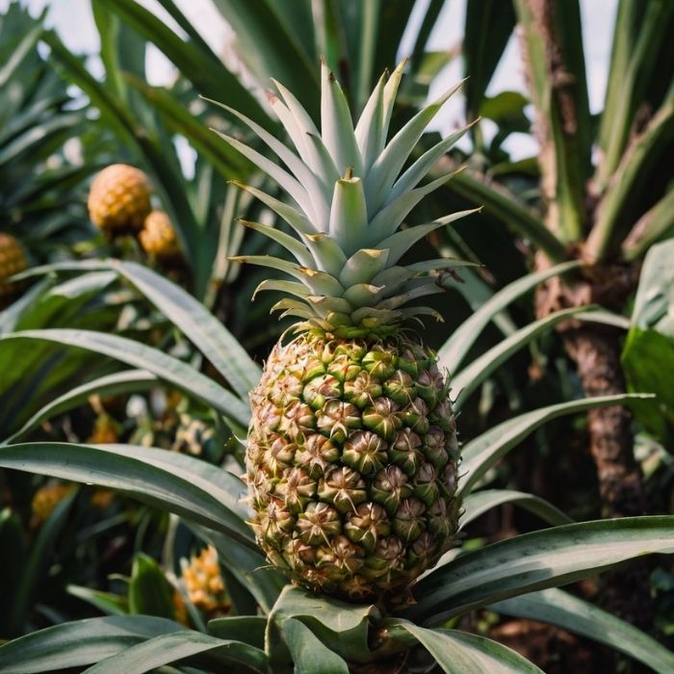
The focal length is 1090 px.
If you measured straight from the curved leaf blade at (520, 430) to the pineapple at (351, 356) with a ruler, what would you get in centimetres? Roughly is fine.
13 centimeters
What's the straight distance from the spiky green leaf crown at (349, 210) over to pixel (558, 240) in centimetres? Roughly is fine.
33 centimeters
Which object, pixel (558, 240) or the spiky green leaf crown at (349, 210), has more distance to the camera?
pixel (558, 240)
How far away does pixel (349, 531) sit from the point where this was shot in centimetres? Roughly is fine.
62 centimeters
